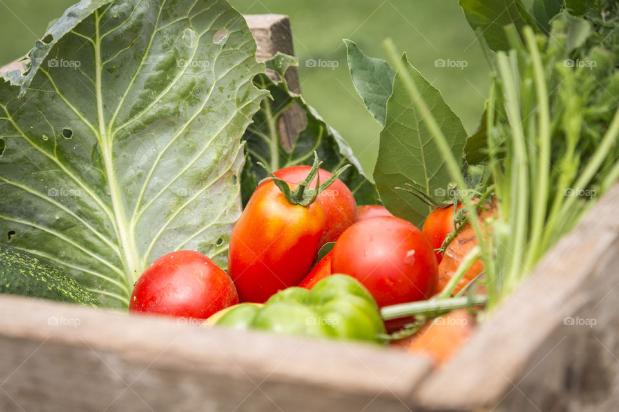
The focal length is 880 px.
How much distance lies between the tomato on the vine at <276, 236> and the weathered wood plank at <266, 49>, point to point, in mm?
Estimated: 285 millimeters.

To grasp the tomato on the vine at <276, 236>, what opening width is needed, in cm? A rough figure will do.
Best guess: 5 centimeters.

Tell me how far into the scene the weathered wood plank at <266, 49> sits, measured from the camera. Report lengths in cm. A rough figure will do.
Approximately 76 centimeters.

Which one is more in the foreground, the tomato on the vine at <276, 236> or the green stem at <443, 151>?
The green stem, I think.

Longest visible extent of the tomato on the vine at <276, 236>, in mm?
close to 99 millimeters

